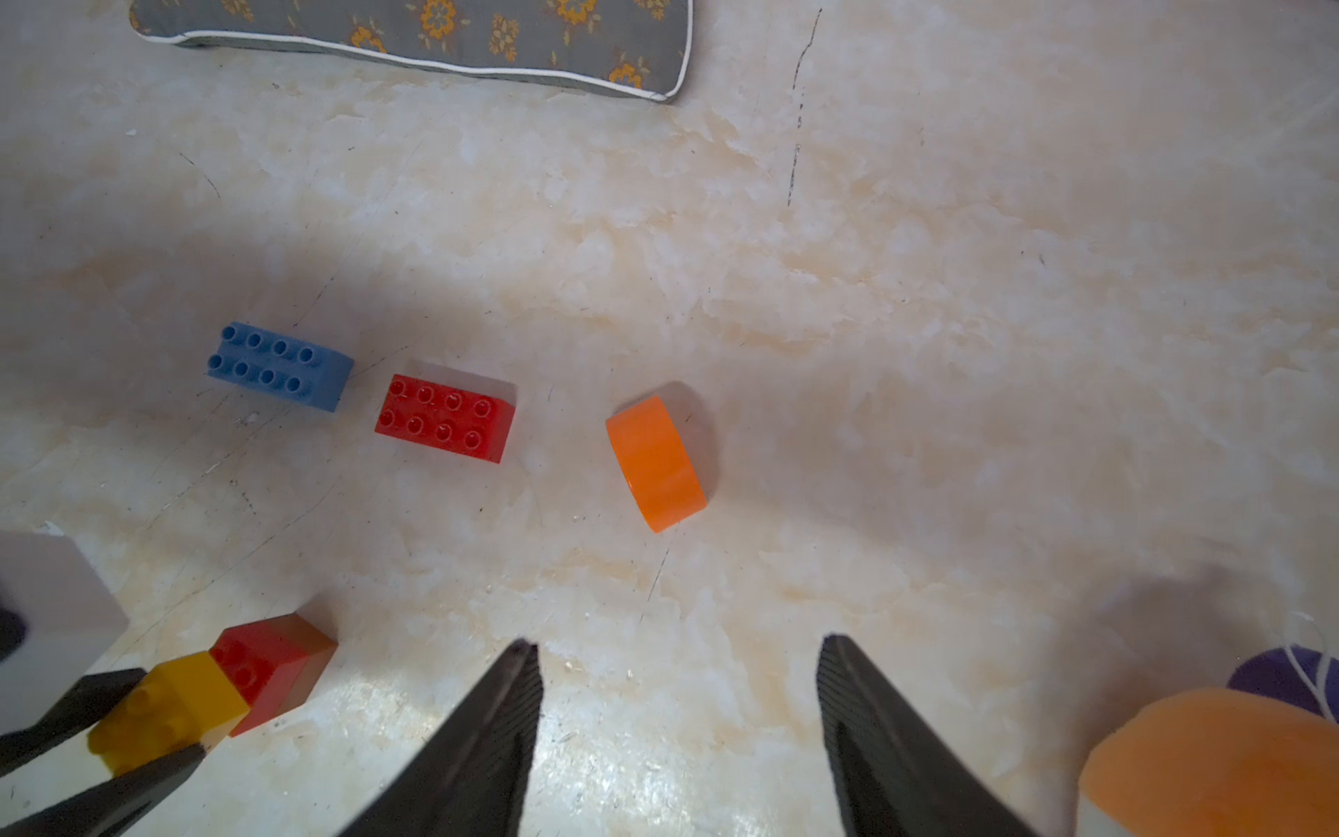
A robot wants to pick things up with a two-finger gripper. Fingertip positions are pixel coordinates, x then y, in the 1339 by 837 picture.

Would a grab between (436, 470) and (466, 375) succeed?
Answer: Yes

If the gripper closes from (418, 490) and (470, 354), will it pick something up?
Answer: Yes

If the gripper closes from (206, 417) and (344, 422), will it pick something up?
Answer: No

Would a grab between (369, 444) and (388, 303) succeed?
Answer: No

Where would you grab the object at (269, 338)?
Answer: [[269, 415], [307, 324]]

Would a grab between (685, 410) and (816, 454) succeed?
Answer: No

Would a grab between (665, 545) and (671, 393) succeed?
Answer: Yes

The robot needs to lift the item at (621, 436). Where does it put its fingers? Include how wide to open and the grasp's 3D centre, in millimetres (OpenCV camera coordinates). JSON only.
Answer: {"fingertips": [[611, 488], [699, 443]], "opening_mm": 54, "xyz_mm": [-10, 27, 257]}

